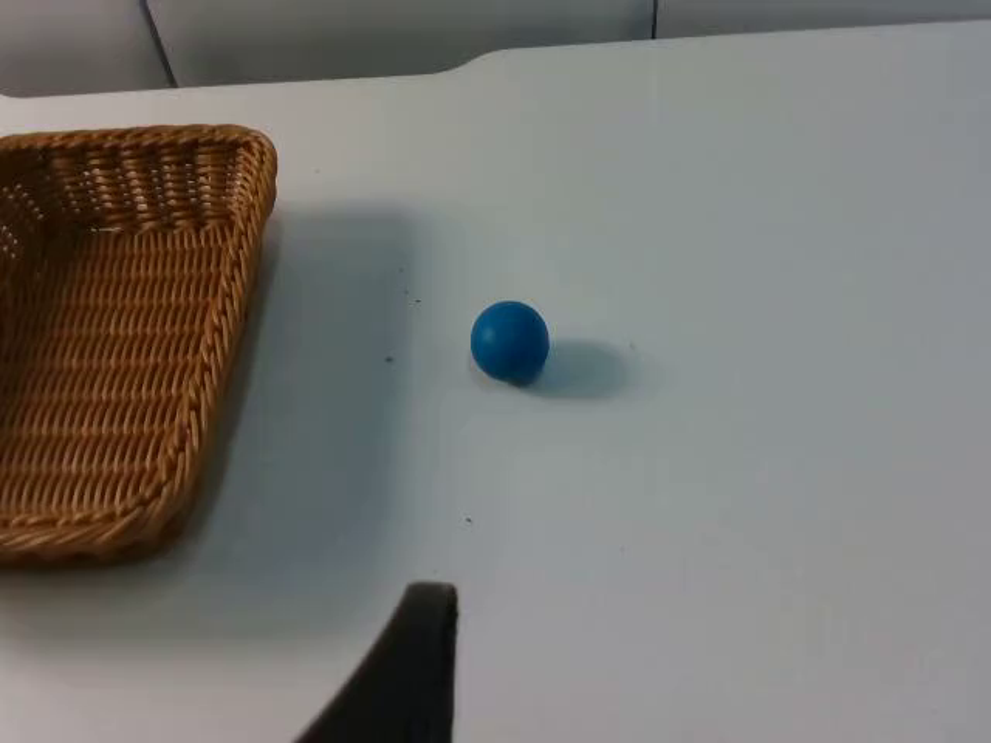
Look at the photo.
the ball est. width: 4.0 centimeters
depth of the basket: 52.8 centimeters
